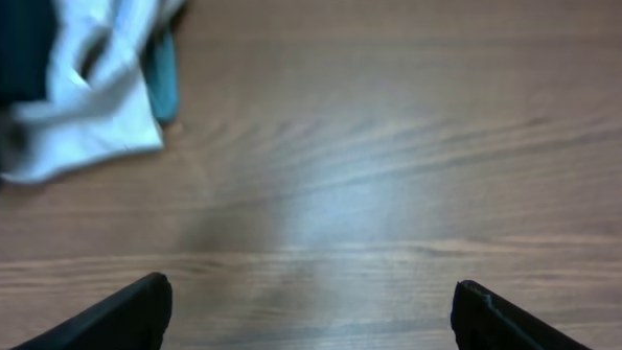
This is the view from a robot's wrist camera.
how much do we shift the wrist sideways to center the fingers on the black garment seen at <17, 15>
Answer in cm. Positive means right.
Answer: -18
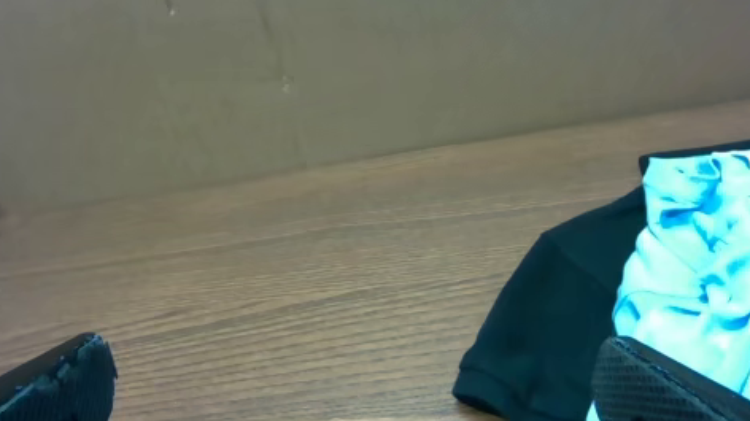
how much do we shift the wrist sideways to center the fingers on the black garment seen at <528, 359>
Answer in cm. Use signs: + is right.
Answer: +10
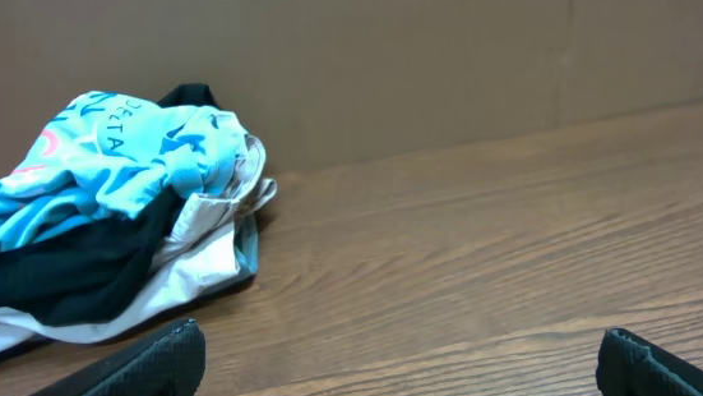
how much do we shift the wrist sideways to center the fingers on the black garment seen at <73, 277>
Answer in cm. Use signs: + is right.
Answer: -25
